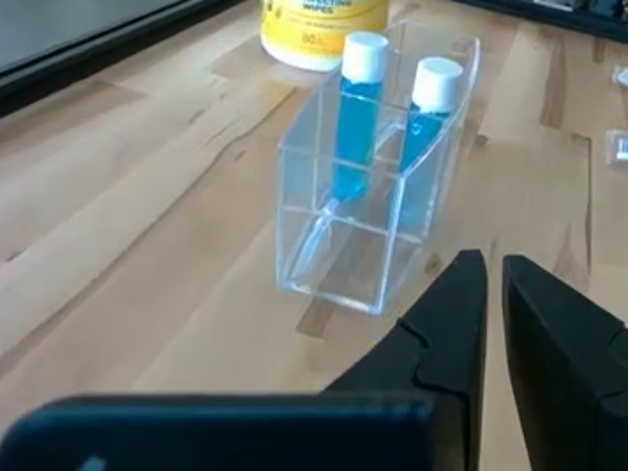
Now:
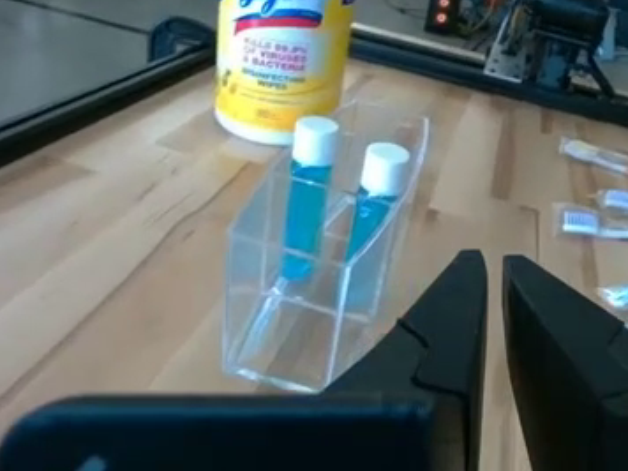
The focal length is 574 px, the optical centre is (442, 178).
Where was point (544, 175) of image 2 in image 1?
[596, 104]
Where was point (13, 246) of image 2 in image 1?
[72, 164]
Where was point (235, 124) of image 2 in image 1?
[281, 50]
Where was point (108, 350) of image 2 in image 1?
[166, 263]
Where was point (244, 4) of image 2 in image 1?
out of view
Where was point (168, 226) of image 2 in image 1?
[219, 148]
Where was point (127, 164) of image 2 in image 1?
[177, 89]
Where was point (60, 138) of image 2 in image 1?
[111, 63]
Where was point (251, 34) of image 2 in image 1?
out of view
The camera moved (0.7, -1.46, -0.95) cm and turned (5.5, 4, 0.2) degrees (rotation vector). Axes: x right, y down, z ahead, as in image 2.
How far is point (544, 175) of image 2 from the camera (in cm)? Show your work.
Same point in image 1: (596, 104)
Lens distortion: small
With the camera's turn undone = (596, 104) rotated by (-5.5, -4, -0.2) degrees = (553, 160)
Disparity in y = 160 - 175 = -15 px
Pixels from centre = 160 - 178 = -18 px
Depth = (focal length * move down - pixels from centre * move ahead) / disparity = (574 * (-1.46) - (-18) * (-0.95)) / (-15) = (-838.04 - 17.1) / (-15) = -855.14 / (-15) = 57.0 cm
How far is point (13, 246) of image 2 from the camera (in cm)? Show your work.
Same point in image 1: (72, 164)
Lens distortion: small
With the camera's turn undone = (72, 164) rotated by (-5.5, -4, -0.2) degrees = (12, 221)
Disparity in y = 221 - 246 = -25 px
Pixels from centre = 221 - 178 = 43 px
Depth = (focal length * move down - pixels from centre * move ahead) / disparity = (574 * (-1.46) - 43 * (-0.95)) / (-25) = (-838.04 - (-40.85)) / (-25) = -797.19 / (-25) = 31.9 cm
